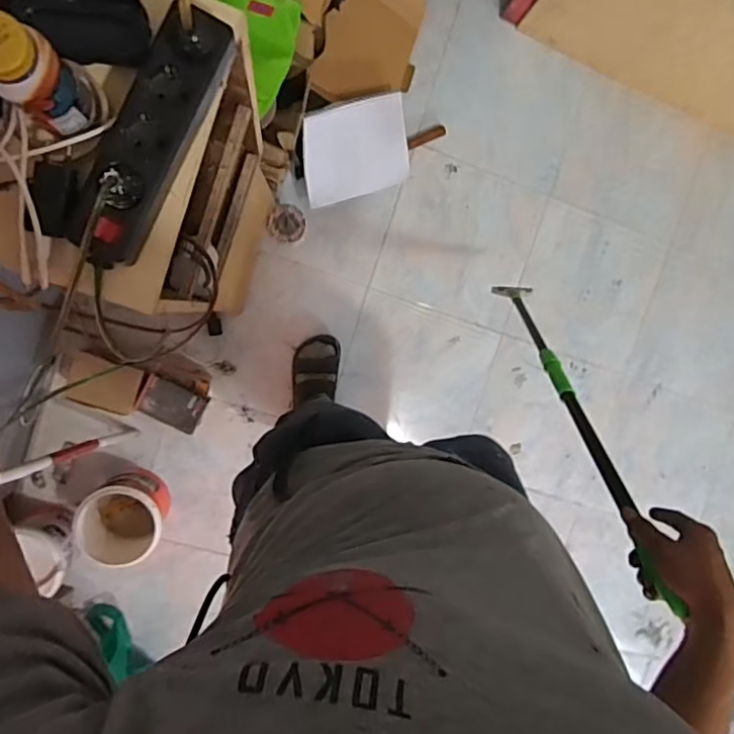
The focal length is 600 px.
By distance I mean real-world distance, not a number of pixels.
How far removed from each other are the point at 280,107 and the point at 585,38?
76.4 cm

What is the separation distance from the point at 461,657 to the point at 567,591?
0.176 m

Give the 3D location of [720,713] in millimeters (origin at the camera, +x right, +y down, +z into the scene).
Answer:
(307, 301, 521)

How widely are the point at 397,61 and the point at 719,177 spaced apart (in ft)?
2.944

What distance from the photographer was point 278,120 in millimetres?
1256

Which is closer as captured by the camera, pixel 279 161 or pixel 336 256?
pixel 279 161

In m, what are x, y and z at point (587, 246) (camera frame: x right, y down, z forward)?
(0.575, -0.315, 1.559)

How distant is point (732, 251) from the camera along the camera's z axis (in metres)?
1.612

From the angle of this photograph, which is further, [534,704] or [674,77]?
[674,77]

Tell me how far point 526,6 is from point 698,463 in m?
1.239

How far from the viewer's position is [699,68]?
1419mm

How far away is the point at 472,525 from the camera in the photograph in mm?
410

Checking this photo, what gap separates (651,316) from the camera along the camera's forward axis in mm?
1604

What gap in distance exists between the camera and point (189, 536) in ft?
4.766

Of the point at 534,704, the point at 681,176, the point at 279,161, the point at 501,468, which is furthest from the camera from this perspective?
the point at 681,176

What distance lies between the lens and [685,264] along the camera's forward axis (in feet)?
5.250

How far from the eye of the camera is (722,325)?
1632 mm

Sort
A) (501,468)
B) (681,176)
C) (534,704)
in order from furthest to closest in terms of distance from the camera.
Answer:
1. (681,176)
2. (501,468)
3. (534,704)

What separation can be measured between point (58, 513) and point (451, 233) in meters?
1.152

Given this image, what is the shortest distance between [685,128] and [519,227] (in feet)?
1.626

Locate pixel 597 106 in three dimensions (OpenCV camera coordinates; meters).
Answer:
(0.570, -0.645, 1.484)

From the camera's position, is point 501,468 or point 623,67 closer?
point 501,468

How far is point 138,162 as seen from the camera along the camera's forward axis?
503 millimetres
